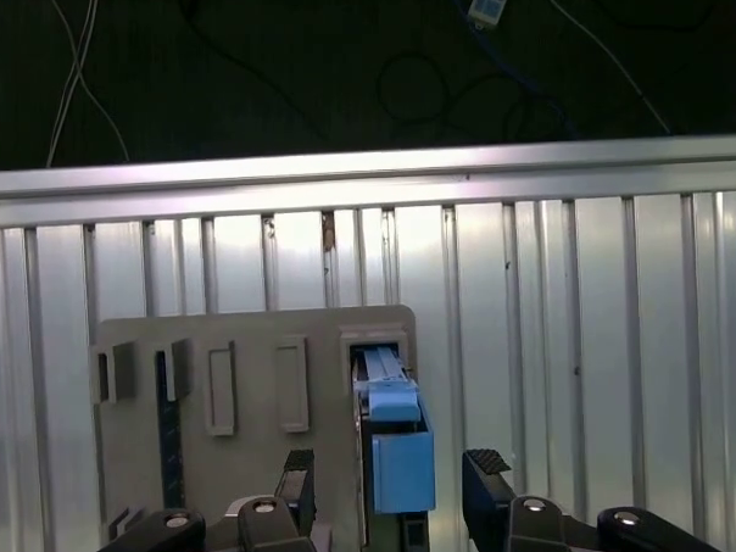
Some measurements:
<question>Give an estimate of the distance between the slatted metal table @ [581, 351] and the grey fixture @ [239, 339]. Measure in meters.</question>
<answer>It's about 0.225 m.</answer>
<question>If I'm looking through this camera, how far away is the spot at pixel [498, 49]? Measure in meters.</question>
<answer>Somewhere near 1.150 m.</answer>
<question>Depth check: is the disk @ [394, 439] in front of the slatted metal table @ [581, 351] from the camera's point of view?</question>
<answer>Yes</answer>
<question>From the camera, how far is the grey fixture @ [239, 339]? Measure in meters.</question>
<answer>That's 0.308 m.</answer>
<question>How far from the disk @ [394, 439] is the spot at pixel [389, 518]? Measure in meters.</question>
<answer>~0.029 m</answer>
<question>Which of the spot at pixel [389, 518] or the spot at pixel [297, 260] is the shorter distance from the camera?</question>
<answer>The spot at pixel [389, 518].</answer>
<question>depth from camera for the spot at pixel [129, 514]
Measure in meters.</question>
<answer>That's 0.298 m.</answer>
